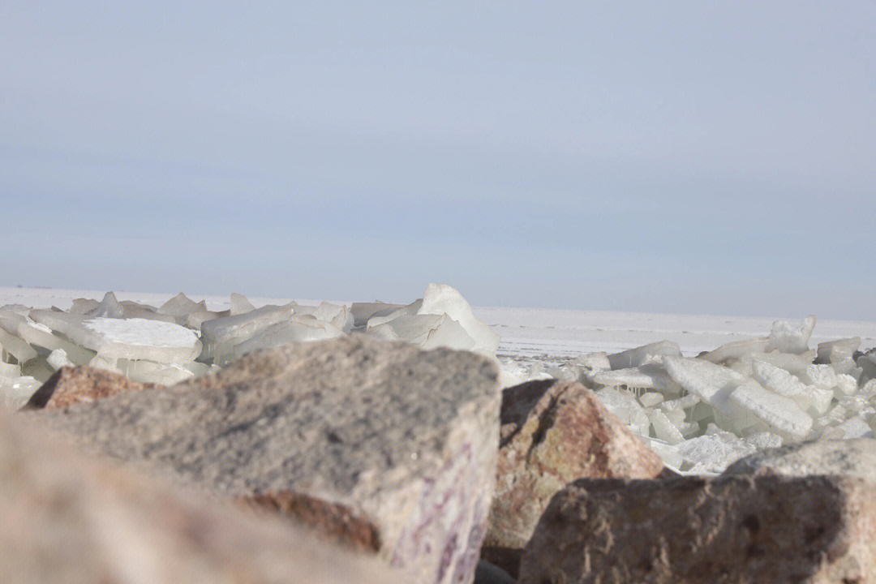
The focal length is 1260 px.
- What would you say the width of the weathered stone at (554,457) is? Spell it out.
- Sixty-two centimetres
